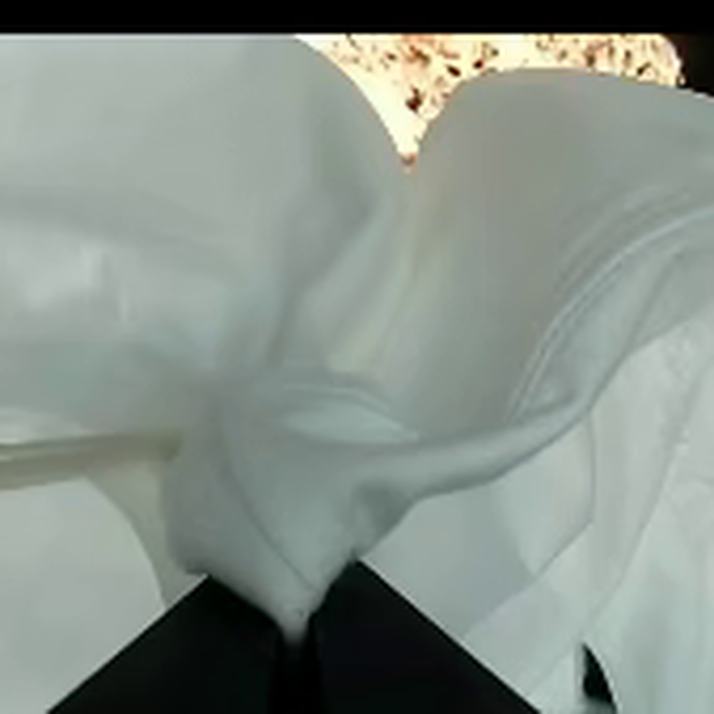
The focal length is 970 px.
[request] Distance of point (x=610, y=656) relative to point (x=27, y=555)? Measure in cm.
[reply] 24.8 cm
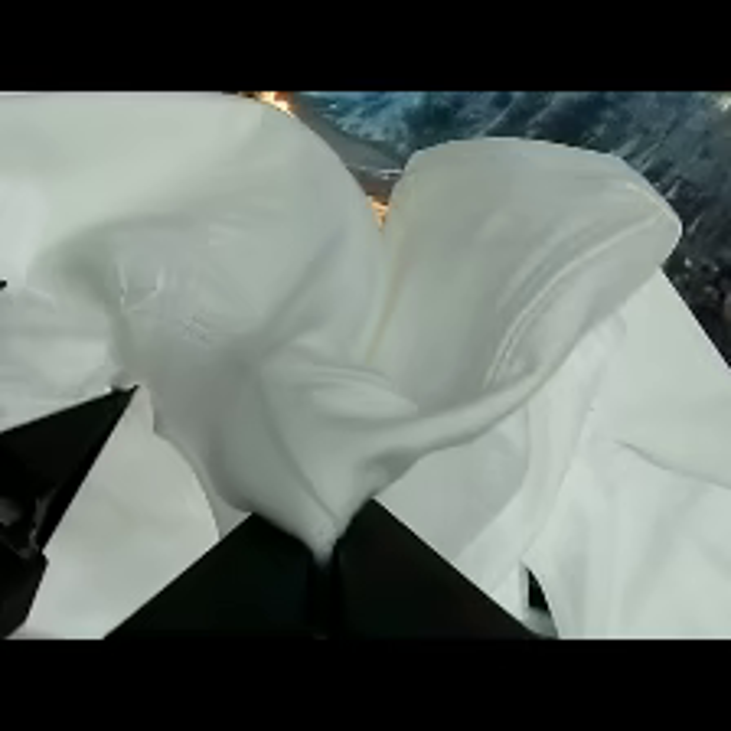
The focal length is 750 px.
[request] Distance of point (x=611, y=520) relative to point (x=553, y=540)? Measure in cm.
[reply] 3.1 cm
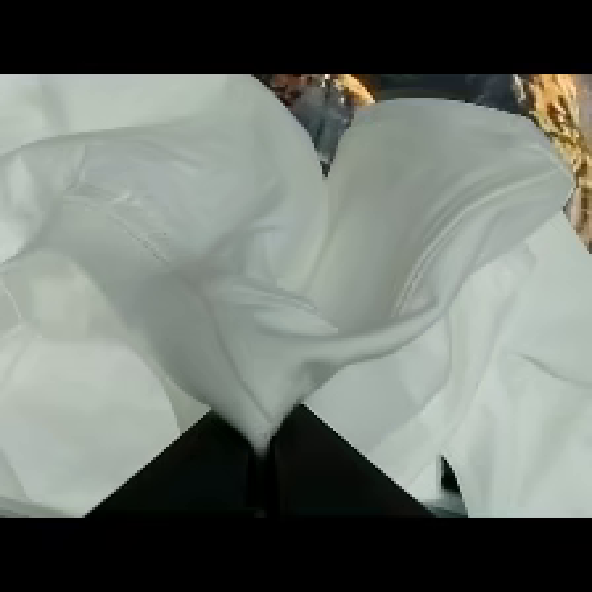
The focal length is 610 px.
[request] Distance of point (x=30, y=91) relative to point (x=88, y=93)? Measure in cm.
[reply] 3.4 cm
